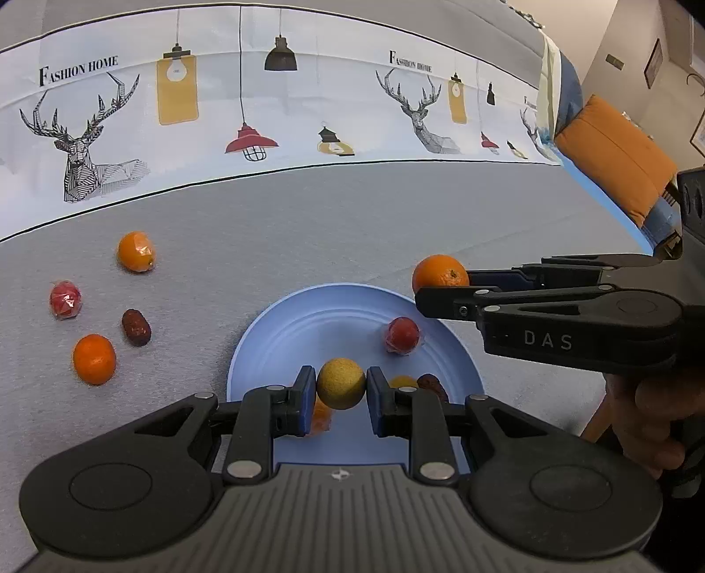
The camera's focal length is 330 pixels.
If the only one of the yellow-green round fruit @ (341, 378) and the red fruit @ (402, 335) left unmoved is the one nearest the lens, is the yellow-green round fruit @ (341, 378) left unmoved?
yes
Relative to the yellow-green round fruit @ (341, 378), does the red fruit @ (402, 335) belong to the foreground or the background of the shot?
the background
